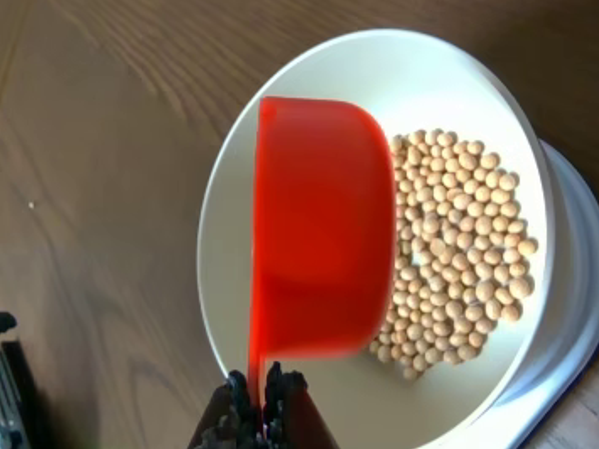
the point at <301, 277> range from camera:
4 in
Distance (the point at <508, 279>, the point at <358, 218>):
6 in
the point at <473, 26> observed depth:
12 in
